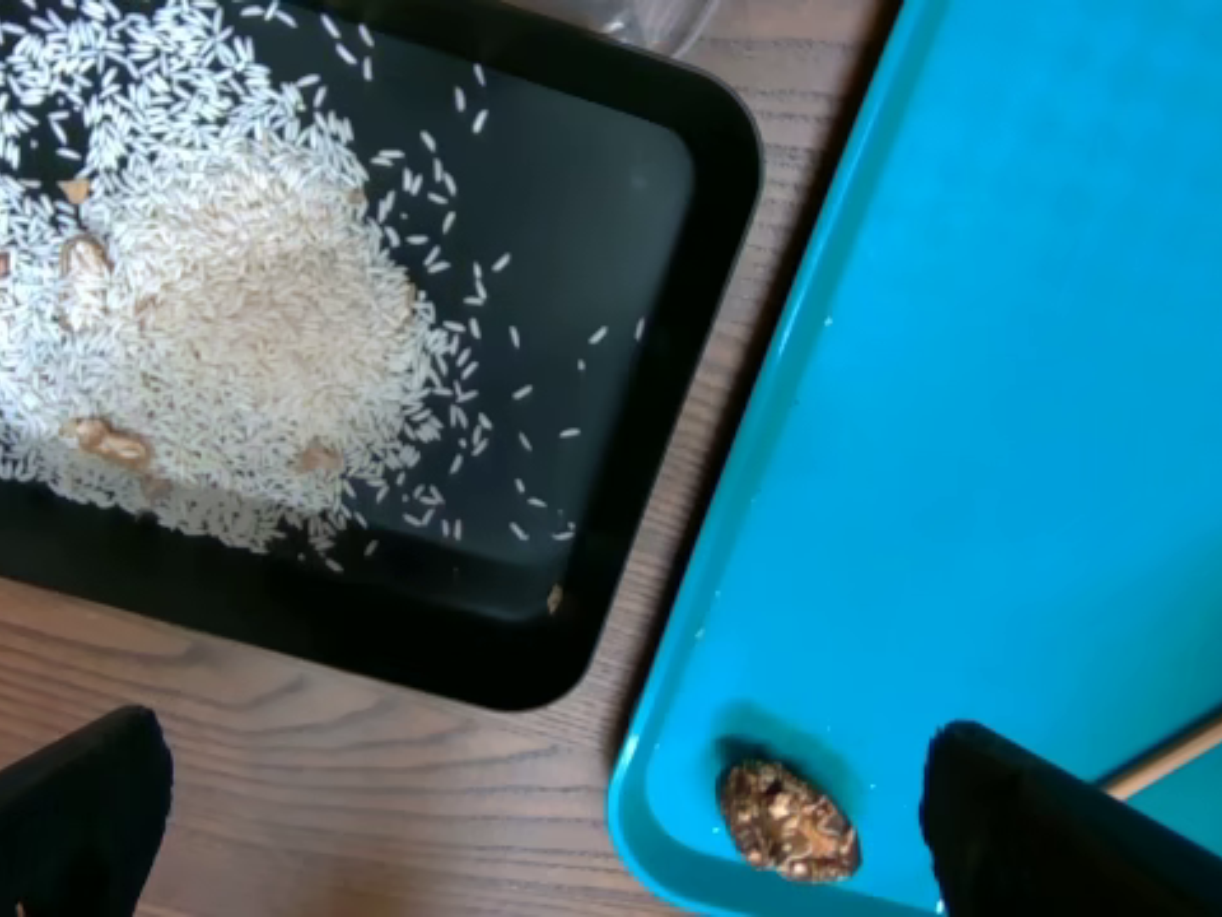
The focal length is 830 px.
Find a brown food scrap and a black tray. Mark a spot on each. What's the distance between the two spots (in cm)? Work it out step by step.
Brown food scrap: pixel (793, 831), depth ≈ 27.6 cm
Black tray: pixel (612, 174), depth ≈ 24.0 cm
Offset across the image ≈ 21.7 cm
Depth offset = 27.6 - 24.0 = 3.6 cm
Distance = √(offset across the image² + depth offset²) = √(21.7² + 3.6²) = 22.0 cm
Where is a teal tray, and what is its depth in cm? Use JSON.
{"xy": [1032, 546], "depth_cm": 27.5}
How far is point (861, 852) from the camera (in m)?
0.312
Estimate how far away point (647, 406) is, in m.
0.252
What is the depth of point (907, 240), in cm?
24.6
